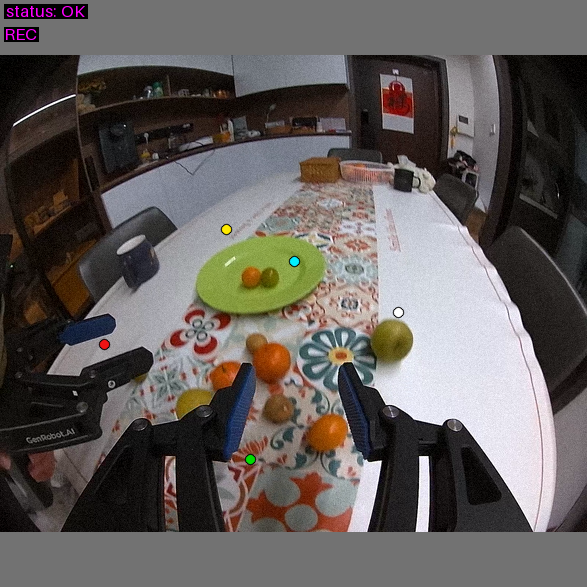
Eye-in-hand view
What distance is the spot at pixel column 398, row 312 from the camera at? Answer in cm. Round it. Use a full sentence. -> In this image, the depth of the spot at pixel column 398, row 312 is roughly 30 cm.
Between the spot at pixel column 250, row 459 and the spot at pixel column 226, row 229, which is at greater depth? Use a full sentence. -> Of the spot at pixel column 250, row 459 and the spot at pixel column 226, row 229, the camera is farther from the spot at pixel column 226, row 229.
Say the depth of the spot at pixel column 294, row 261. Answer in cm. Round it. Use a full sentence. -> The depth of the spot at pixel column 294, row 261 is 40 cm.
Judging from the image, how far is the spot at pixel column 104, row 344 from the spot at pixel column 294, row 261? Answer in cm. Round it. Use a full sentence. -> The distance separating the spot at pixel column 104, row 344 and the spot at pixel column 294, row 261 is roughly 38 cm.
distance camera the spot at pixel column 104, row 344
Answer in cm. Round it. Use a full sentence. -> The spot at pixel column 104, row 344 appears at a camera distance of 29 cm.
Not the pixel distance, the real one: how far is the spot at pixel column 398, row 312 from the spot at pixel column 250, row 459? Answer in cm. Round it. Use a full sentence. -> The actual distance between the spot at pixel column 398, row 312 and the spot at pixel column 250, row 459 is close to 26 cm.
